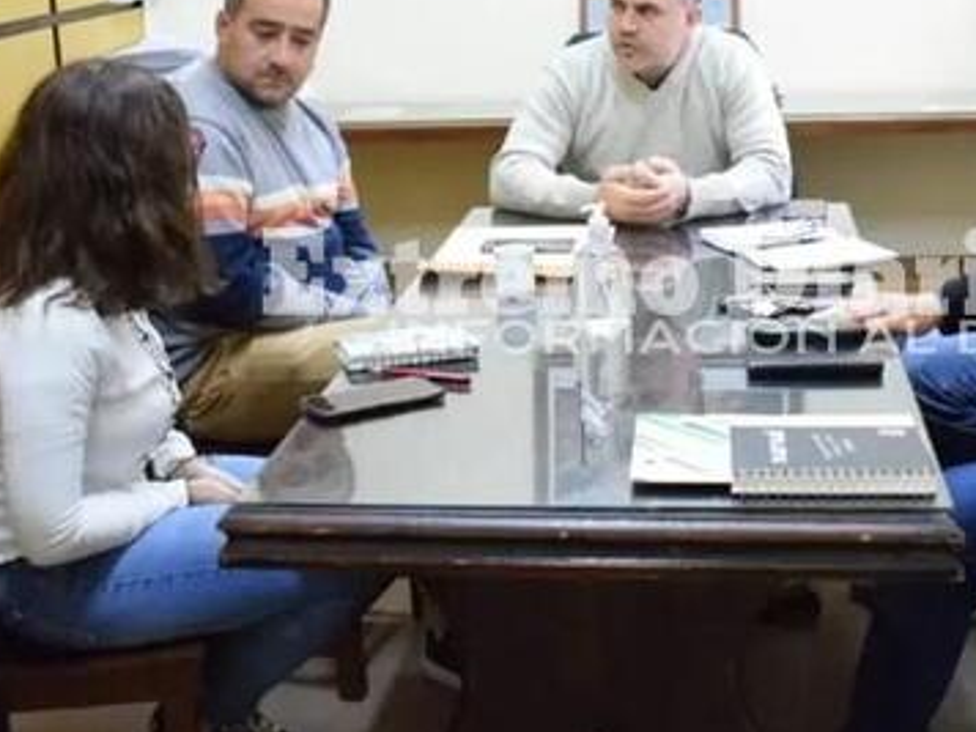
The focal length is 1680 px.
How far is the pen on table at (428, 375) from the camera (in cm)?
206.8
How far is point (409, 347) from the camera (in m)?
2.129
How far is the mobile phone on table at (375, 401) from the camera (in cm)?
196.1
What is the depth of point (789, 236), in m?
2.799
